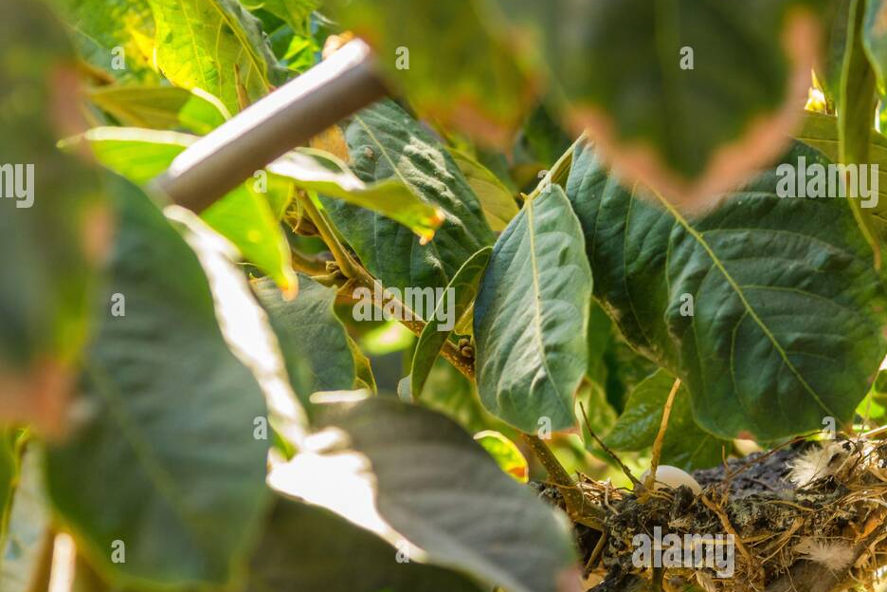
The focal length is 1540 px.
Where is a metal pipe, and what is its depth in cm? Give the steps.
Pixel: (273, 127)
Opposite edges: (168, 194), (374, 64)
Apparent size = √((374 − 168)² + (194 − 64)²) = 244 px
Real size ≈ 7.0 cm
Depth = focal length × real size / apparent size = 1540 × 7.0 / 244 = 44.2 cm
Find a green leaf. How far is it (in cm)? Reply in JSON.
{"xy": [162, 425], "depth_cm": 37.5}
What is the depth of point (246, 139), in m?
0.440
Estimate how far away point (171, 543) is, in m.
0.364
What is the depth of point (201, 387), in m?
0.378
